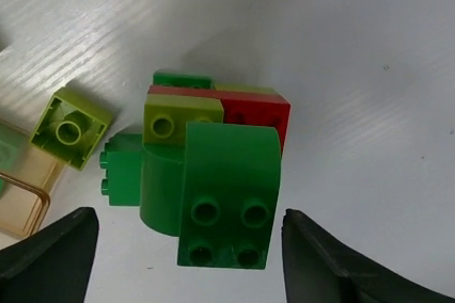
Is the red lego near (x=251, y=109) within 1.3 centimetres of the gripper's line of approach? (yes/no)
no

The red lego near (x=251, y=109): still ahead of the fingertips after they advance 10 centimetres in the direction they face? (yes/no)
no

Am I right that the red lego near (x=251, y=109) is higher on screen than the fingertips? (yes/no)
yes

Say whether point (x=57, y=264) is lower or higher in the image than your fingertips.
lower

